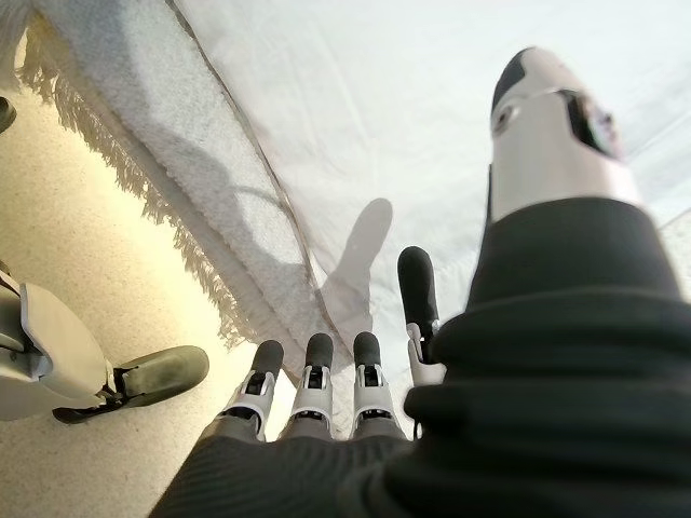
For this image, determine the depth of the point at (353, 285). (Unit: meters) 0.220
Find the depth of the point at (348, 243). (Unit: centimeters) 22.0
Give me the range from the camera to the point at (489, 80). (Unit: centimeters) 18.2
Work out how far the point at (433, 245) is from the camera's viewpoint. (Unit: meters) 0.208
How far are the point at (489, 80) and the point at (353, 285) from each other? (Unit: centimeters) 14.1
